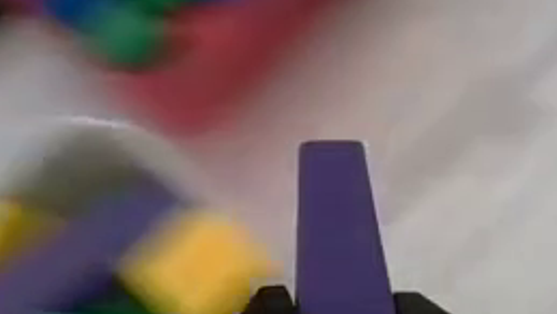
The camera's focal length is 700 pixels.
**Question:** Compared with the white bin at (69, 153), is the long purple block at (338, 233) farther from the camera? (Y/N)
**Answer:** N.

